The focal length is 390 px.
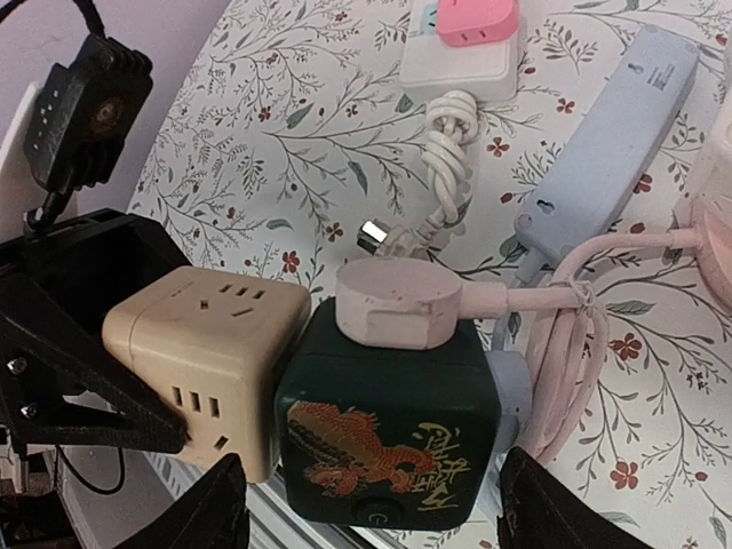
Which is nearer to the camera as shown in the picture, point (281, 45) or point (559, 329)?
point (559, 329)

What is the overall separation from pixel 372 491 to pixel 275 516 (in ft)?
0.80

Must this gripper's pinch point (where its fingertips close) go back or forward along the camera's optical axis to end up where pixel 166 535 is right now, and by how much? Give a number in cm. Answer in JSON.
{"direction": "back", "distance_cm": 3.8}

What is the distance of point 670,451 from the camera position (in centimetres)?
15.4

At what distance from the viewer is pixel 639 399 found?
0.17 m

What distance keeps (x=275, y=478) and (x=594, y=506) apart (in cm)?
23.6

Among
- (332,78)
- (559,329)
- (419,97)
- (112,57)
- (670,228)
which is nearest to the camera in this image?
(112,57)

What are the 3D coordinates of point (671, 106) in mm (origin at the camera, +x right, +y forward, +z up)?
(170, 159, 93)

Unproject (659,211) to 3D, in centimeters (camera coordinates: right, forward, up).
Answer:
(16.7, 17.9, 3.5)

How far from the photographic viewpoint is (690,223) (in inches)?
6.60

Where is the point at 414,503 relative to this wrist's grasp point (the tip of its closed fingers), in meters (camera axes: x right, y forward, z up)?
(0.012, 0.002, -0.011)

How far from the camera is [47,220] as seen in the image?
0.12 m

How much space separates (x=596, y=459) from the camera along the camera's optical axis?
0.18 m

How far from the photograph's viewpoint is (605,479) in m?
0.17

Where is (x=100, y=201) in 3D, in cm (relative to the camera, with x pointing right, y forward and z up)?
(-39.9, 48.2, 10.6)

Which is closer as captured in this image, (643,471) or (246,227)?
(643,471)

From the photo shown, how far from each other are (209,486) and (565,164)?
20.9cm

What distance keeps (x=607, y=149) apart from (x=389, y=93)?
17.5cm

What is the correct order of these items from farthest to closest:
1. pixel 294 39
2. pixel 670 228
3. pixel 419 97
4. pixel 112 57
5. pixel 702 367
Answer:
pixel 294 39 → pixel 419 97 → pixel 670 228 → pixel 702 367 → pixel 112 57

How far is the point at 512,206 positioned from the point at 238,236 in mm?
240

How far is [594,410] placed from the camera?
7.18 inches

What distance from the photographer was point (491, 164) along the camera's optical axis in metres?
0.24

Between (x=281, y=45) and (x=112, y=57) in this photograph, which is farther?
(x=281, y=45)

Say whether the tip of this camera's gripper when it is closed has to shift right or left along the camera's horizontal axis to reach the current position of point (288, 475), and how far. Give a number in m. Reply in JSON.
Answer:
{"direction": "left", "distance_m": 0.023}

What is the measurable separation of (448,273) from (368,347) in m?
0.03

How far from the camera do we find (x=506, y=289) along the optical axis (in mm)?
113

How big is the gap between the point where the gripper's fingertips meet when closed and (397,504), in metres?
0.01
